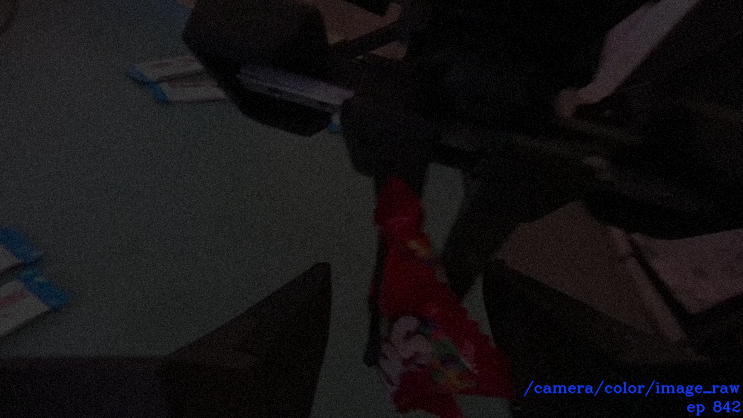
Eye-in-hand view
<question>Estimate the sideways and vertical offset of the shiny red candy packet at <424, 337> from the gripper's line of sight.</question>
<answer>right 0.2 centimetres, then down 0.5 centimetres</answer>
